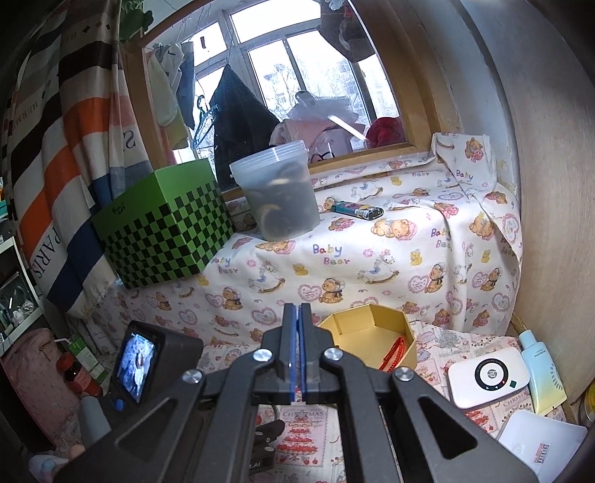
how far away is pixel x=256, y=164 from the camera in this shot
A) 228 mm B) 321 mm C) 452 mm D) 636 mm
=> A) 228 mm
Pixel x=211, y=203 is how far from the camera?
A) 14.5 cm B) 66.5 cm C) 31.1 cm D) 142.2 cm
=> C) 31.1 cm
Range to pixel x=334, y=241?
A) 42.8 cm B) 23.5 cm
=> B) 23.5 cm
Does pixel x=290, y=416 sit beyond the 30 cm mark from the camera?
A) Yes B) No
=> B) No
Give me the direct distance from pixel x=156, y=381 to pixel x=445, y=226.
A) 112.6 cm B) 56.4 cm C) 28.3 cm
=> C) 28.3 cm
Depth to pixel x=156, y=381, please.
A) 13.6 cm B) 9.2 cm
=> B) 9.2 cm
